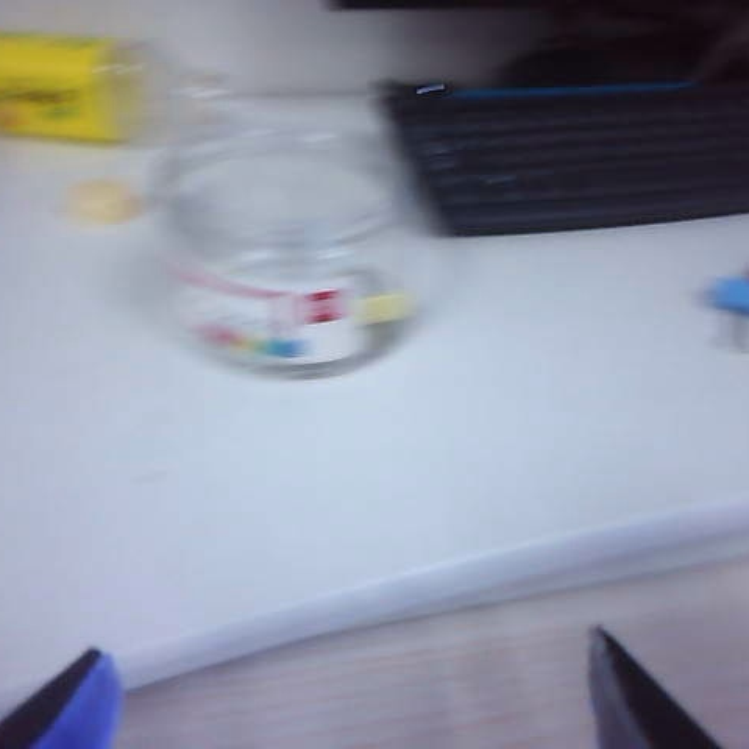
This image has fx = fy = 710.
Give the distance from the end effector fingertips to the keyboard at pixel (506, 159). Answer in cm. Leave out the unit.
35.4
